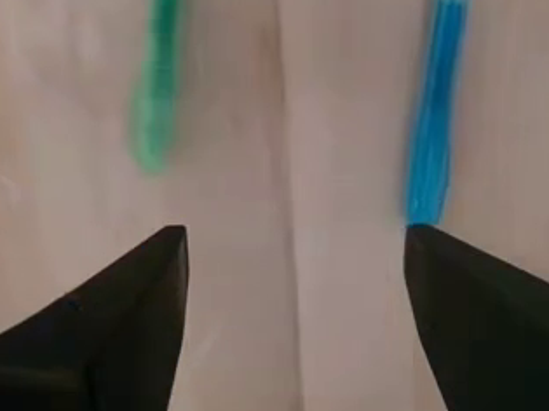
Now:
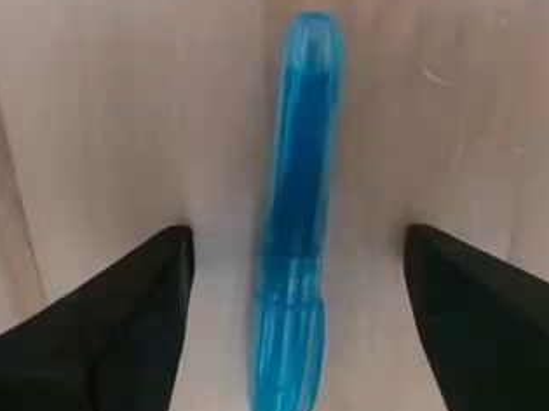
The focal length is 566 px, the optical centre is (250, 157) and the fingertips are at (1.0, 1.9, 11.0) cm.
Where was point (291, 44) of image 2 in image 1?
out of view
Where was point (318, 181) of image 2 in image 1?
[453, 62]
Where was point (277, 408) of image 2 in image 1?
[424, 191]
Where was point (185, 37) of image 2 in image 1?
out of view
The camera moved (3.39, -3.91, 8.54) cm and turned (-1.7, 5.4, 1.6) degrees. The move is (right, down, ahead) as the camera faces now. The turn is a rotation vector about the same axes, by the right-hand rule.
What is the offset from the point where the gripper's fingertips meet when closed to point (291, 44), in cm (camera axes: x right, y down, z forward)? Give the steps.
In image 1: out of view, so can't triangulate
Depth by eye ≈ 9.1 cm
Right of the camera = (x - centre x) * depth / focal length = (291 - 250) * 9.1 / 566 = 0.7 cm
Down from the camera = (y - centre y) * depth / focal length = (44 - 157) * 9.1 / 566 = -1.8 cm
Offset = (right, down, depth) - fingertips = (0.7, -1.8, 9.1) - (1.0, 1.9, 11.0) = (-0.3, -3.7, -1.9) cm
Between the fingers? no
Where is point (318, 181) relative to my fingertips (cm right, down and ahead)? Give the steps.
In image 1: (453, 62)
Lens distortion: small
Corrected for the turn = (453, 62) rotated by (1.7, -5.4, -1.6) degrees = (393, 43)
Disparity in y = 43 - 181 = -138 px
Pixels from centre = 43 - 157 = -114 px
Depth = (focal length * move down - pixels from centre * move ahead) / disparity = (566 * (-3.91) - (-114) * 8.54) / (-138) = (-2213.06 - (-973.56)) / (-138) = -1239.5 / (-138) = 9.0 cm
Right of the camera = (x - centre x) * depth / focal length = (318 - 250) * 9.0 / 566 = 1.1 cm
Down from the camera = (y - centre y) * depth / focal length = (181 - 157) * 9.0 / 566 = 0.4 cm
Offset = (right, down, depth) - fingertips = (1.1, 0.4, 9.0) - (1.0, 1.9, 11.0) = (0.1, -1.5, -2.0) cm
Between the fingers? no
